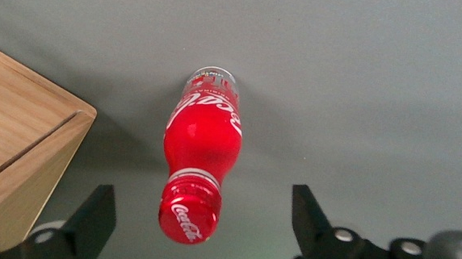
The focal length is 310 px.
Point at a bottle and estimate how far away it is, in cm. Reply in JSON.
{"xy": [202, 137], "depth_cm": 18.5}
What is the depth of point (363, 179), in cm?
34.0
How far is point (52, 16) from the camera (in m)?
0.293
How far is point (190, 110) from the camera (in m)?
0.203
